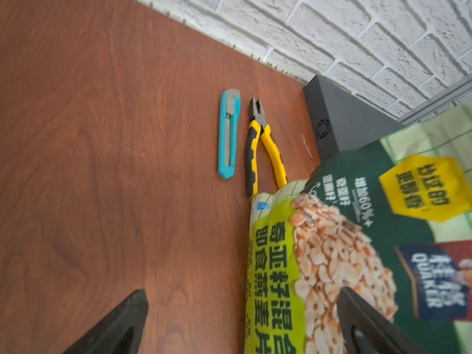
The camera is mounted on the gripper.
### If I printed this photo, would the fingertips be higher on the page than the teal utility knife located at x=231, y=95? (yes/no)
No.

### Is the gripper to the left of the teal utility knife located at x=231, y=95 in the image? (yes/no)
no

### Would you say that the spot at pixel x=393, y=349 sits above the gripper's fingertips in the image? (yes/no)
No.

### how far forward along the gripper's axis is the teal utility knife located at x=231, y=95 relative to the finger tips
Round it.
Looks like 29 centimetres.

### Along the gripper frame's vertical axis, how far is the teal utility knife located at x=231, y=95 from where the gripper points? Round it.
Go 6 centimetres up.

